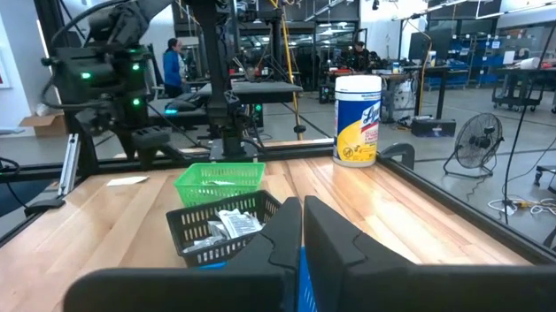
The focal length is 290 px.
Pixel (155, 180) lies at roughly 666 millimeters from the camera.
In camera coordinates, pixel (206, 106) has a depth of 716 millimeters.
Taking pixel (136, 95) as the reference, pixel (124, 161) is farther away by 264 millimeters.
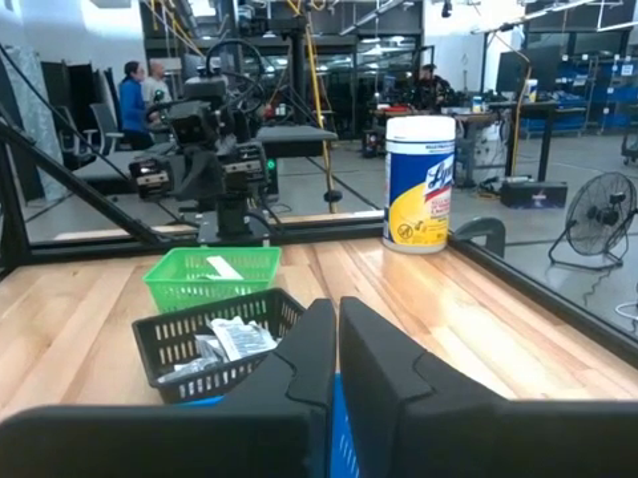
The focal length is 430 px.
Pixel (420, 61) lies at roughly 4573 millimeters from the camera.
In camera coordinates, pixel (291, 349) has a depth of 74 millimeters.
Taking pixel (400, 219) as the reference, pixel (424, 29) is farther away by 3792 millimeters.
